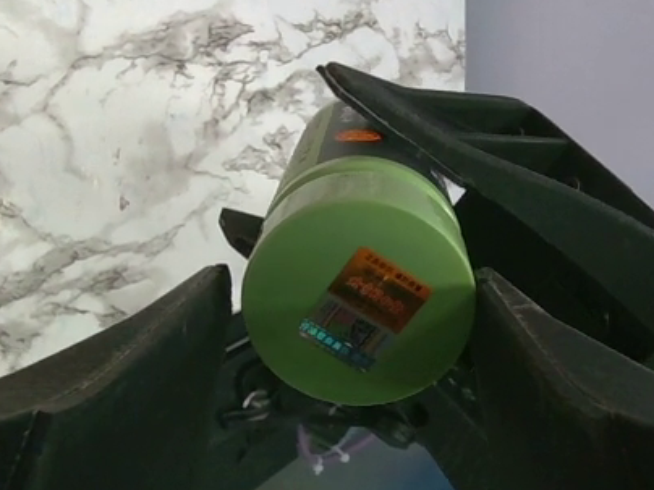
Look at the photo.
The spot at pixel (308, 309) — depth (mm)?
135mm
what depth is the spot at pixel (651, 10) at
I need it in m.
0.561m
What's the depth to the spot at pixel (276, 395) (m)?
0.537m
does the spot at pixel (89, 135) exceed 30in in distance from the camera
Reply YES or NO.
NO
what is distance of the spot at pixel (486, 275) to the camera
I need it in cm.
13.3cm
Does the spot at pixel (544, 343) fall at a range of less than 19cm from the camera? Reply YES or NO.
YES
